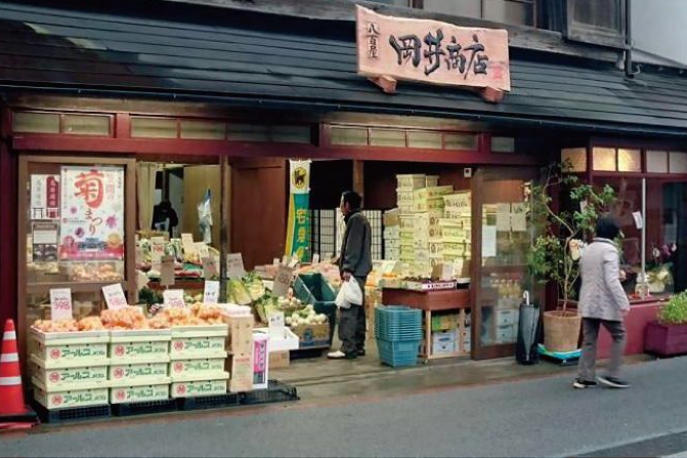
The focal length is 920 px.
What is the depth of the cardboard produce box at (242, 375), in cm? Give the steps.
Opposite edges: (241, 355), (241, 392)
Real size ~ 35.5 cm
Size in the image = 392 - 355 = 37 px
Distance from the camera = focal length * real size / size in the image = 920 * 35.5 / 37 = 882.7 cm
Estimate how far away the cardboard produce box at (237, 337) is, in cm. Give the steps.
Opposite edges: (239, 316), (239, 354)
Real size ~ 37.3 cm
Size in the image = 354 - 316 = 38 px
Distance from the camera = focal length * real size / size in the image = 920 * 37.3 / 38 = 903.1 cm
